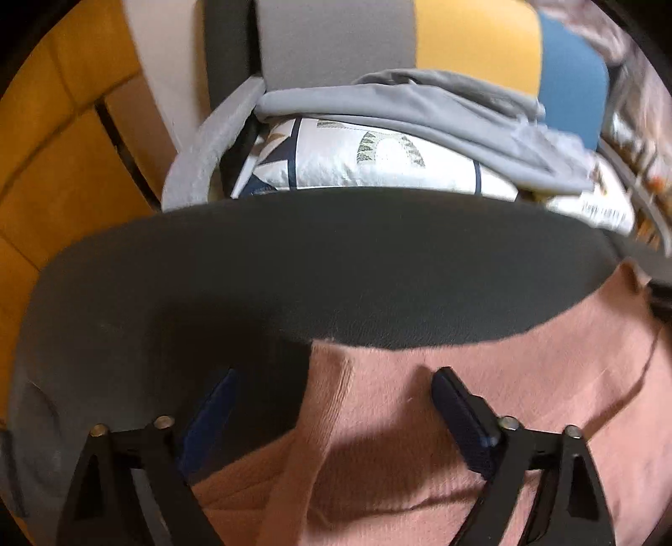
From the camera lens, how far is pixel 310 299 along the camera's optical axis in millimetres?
152

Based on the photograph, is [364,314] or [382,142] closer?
[364,314]

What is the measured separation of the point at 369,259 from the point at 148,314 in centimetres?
16.3

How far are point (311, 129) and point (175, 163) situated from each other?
243mm

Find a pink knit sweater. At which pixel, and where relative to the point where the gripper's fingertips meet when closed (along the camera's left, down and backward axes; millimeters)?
(482, 378), offset (-76, 9, 18)

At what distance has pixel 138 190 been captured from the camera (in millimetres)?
626

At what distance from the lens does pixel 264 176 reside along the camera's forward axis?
392 mm

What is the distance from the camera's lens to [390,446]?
97 millimetres

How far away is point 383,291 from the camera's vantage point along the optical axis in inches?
5.98

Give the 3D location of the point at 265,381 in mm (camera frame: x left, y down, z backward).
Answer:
(37, 47, -129)

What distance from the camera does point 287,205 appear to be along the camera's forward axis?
0.627ft

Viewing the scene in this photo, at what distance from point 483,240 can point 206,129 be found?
432 millimetres

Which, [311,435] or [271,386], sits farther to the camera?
[271,386]

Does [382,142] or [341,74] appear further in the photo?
[341,74]

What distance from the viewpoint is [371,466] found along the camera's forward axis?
9.1 centimetres

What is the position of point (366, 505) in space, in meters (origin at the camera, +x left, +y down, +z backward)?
(-0.013, 0.089, -0.081)

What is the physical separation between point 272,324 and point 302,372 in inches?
1.31

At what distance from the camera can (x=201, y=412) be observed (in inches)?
2.78
